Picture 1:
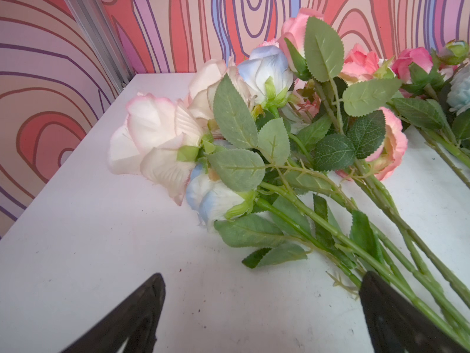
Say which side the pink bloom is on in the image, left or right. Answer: right
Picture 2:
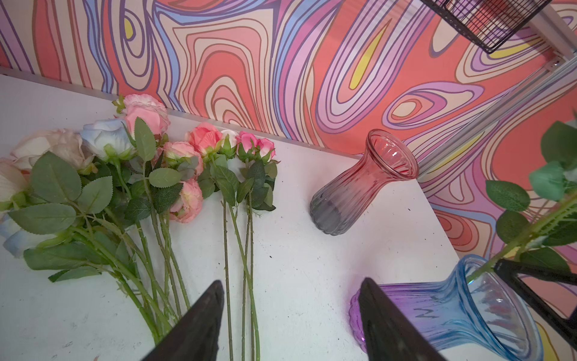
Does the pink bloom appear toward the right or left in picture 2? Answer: left
